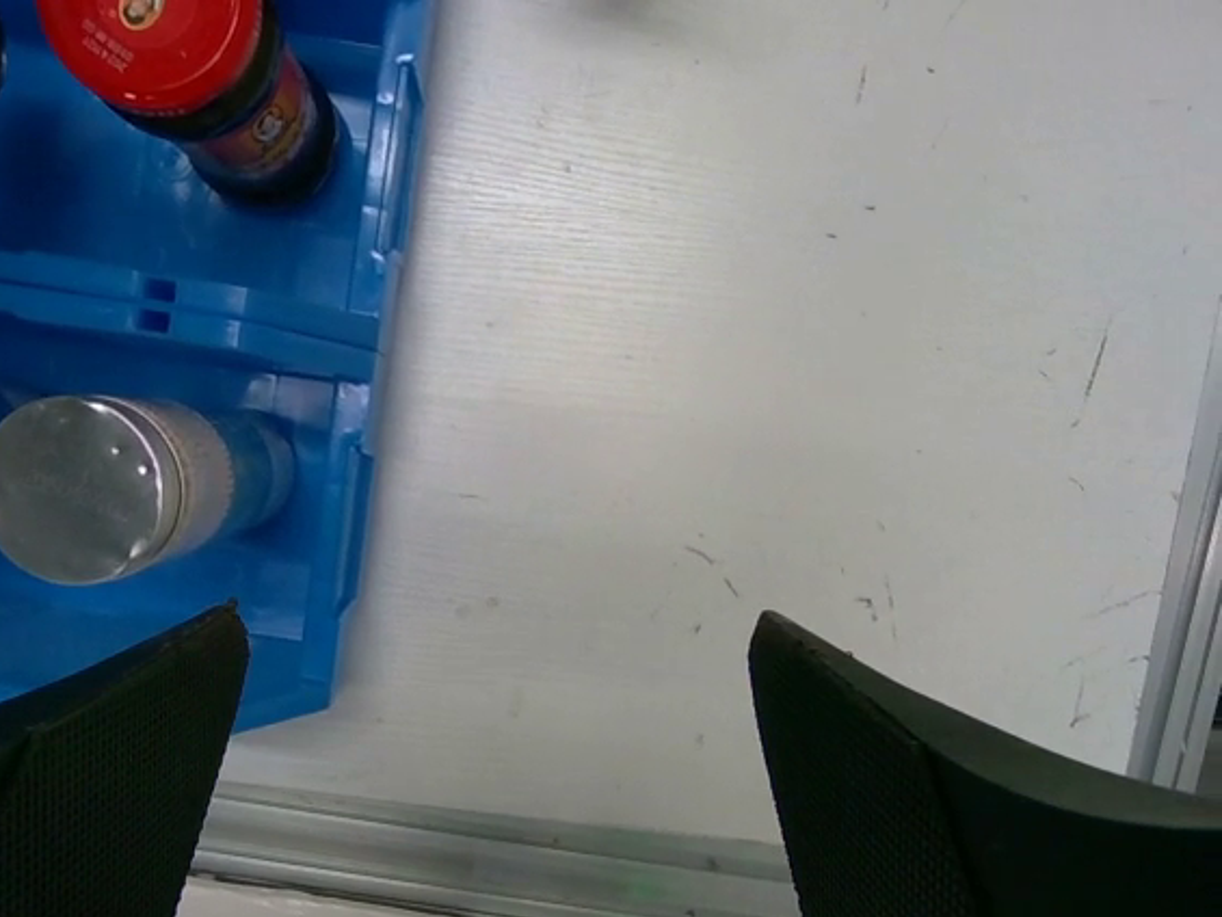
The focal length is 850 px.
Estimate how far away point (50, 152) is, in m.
0.385
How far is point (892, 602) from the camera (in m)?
0.414
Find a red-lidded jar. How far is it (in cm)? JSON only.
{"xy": [200, 74], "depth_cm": 25.6}
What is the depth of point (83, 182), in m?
0.387
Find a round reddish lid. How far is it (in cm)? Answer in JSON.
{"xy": [152, 55], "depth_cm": 25.3}
